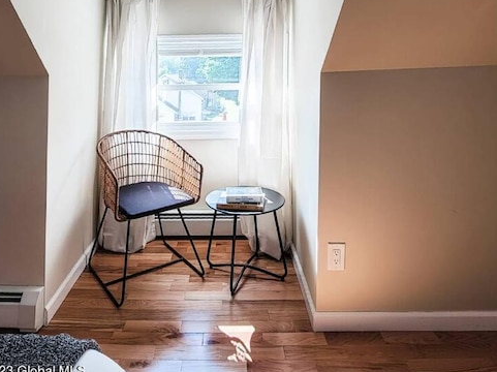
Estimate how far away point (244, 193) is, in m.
2.471
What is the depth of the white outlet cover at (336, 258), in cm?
203.5
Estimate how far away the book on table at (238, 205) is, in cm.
241.6
